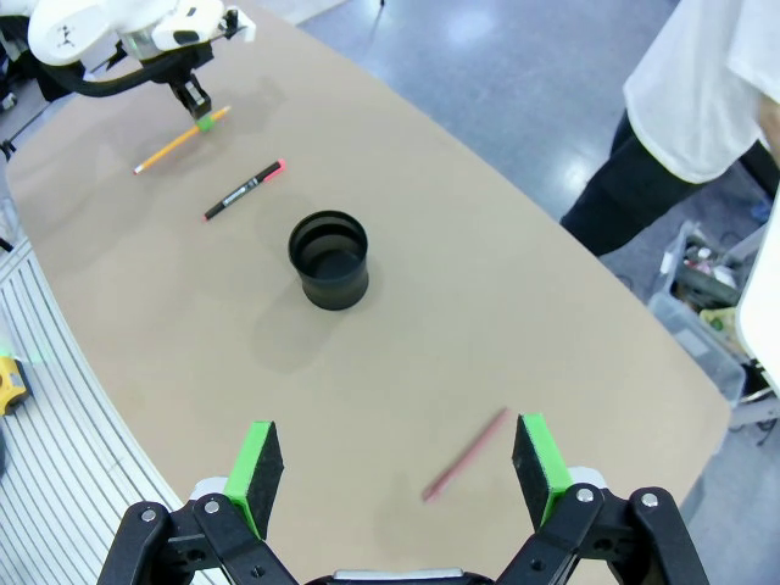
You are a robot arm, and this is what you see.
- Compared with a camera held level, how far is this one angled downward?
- About 70°.
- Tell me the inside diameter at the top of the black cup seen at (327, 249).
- About 75 mm.
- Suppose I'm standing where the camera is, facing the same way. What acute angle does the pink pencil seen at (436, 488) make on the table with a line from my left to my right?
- About 46°.
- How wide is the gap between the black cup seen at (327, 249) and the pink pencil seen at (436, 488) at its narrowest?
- About 205 mm.
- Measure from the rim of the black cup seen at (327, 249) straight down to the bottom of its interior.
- About 80 mm.
